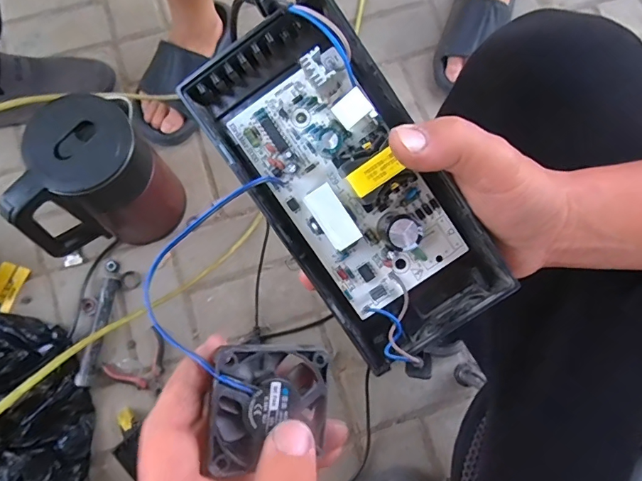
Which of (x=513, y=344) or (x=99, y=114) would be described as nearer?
(x=513, y=344)

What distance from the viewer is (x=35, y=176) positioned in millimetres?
518

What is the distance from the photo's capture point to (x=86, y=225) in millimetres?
659

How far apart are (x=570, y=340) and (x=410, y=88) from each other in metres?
0.621

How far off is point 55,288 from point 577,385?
2.383ft

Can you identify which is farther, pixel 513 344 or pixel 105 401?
pixel 105 401

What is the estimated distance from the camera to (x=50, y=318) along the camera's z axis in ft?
2.304

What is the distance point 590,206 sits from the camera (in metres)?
0.230

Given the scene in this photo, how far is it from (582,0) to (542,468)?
2.907 ft

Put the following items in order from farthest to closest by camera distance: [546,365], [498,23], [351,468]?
[498,23], [351,468], [546,365]

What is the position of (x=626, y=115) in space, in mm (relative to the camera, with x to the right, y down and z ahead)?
(218, -90, 320)

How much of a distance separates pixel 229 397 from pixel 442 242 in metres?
0.136

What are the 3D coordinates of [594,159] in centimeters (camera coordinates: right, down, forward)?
(21.3, -6.3, 34.9)

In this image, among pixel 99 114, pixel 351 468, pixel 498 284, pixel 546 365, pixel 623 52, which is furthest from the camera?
pixel 351 468

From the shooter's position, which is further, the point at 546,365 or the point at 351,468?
the point at 351,468

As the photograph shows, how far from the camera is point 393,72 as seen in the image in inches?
33.28

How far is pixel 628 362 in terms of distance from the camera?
0.301 m

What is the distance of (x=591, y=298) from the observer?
0.305 meters

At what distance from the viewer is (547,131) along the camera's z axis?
1.167 ft

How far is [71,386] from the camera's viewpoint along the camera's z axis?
0.668 meters

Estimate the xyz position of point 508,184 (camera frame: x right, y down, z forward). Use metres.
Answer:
(0.086, -0.025, 0.205)

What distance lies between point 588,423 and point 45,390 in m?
0.691

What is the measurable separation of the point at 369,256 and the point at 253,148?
8.6 cm
